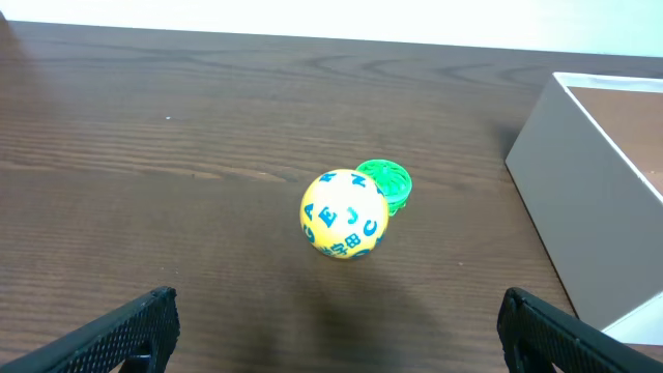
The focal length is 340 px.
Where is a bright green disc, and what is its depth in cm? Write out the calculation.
Pixel: (390, 175)
Edge pixels: (374, 159), (405, 203)
Span in the image = √((405 - 374)² + (203 - 159)²) = 54 px
Actual span ≈ 4.8 cm
Depth = focal length · actual span / span in the image = 340 · 4.8 / 54 = 30.2 cm
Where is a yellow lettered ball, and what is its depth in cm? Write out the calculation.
Pixel: (344, 210)
Edge pixels: (344, 169), (344, 258)
Span in the image = 258 - 169 = 89 px
Actual span ≈ 6.2 cm
Depth = focal length · actual span / span in the image = 340 · 6.2 / 89 = 23.7 cm
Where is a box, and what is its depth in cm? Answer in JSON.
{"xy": [585, 155], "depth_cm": 23.6}
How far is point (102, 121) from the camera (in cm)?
37.4
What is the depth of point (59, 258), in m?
0.25
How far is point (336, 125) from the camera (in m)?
0.39
